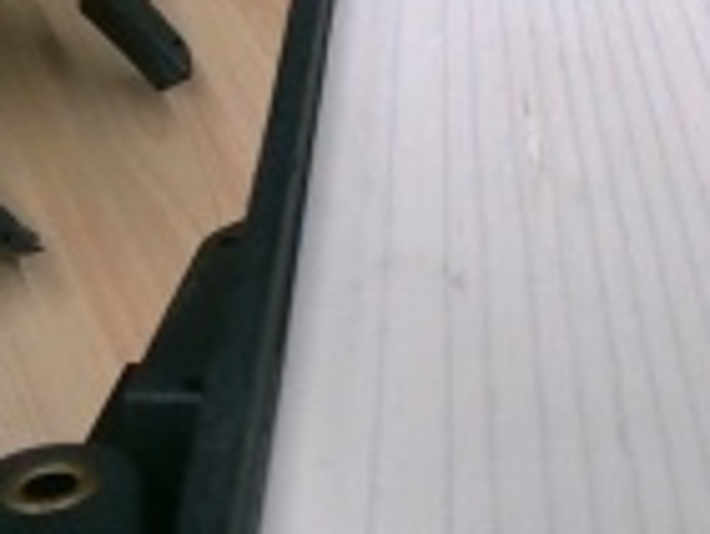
Prompt: Tell me how far into the scene the point at x=98, y=22 sits, measured from the camera.
a) 775 mm
b) 1654 mm
c) 363 mm
d) 170 mm
Response: c)

Prompt: distance from camera to the point at x=98, y=158?
a) 223 mm
b) 138 mm
c) 85 mm
d) 362 mm
Response: d)

Prompt: Does the point at x=178, y=57 fall at a range of less than 150 mm from the camera?
a) Yes
b) No
Response: b)

Prompt: please estimate depth for the point at x=173, y=193
a) 165 mm
b) 355 mm
Response: b)

Prompt: How far off is the point at x=73, y=113 from whoever took this picture?
a) 371 mm
b) 248 mm
c) 166 mm
Response: a)

